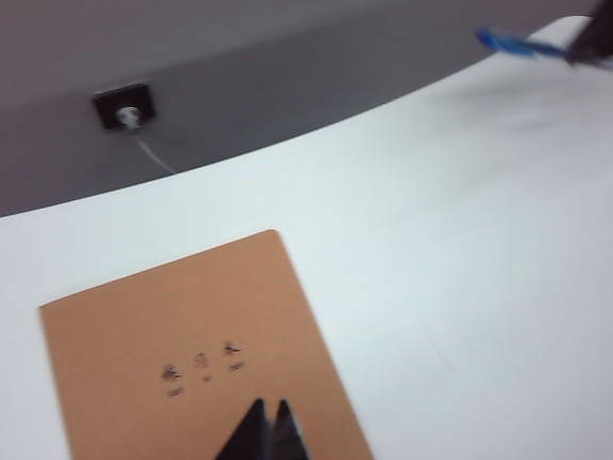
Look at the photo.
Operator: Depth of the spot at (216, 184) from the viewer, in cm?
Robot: Approximately 41.5 cm.
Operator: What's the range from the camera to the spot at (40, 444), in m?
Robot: It's 0.320 m away.
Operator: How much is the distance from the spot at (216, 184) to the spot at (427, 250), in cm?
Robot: Roughly 18.8 cm.
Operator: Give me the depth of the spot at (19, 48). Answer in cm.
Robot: I'd say 64.3 cm.
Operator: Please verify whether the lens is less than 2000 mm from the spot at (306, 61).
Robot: yes
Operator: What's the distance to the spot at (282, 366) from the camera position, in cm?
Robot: It's 35.6 cm away.
